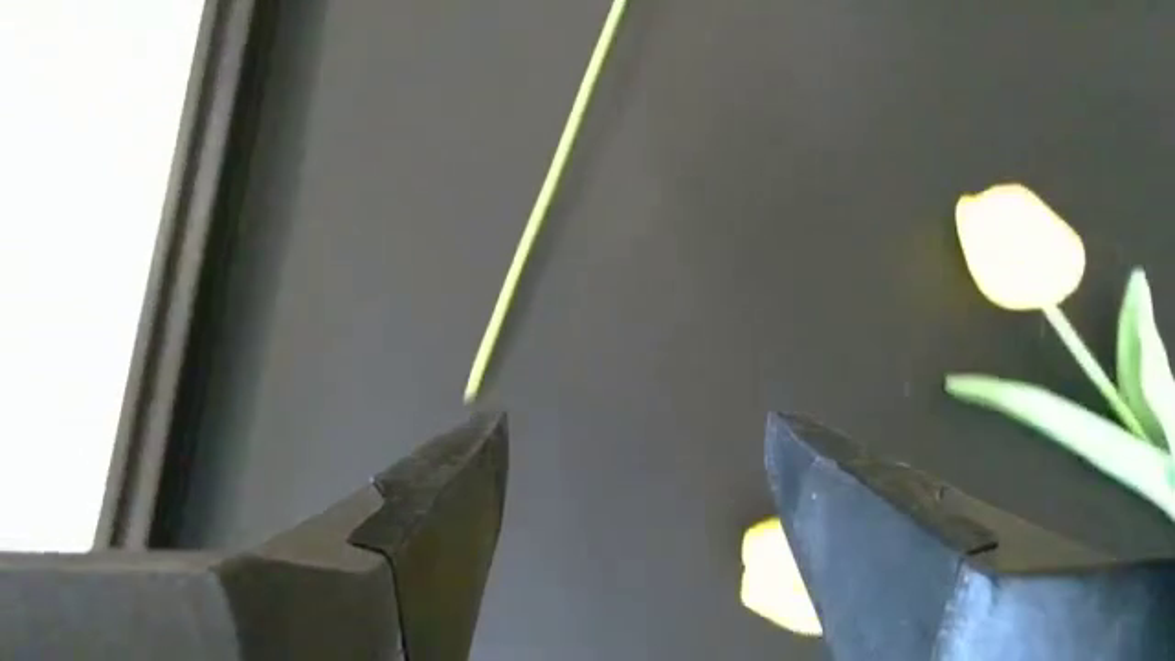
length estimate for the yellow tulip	50 mm
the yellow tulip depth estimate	217 mm
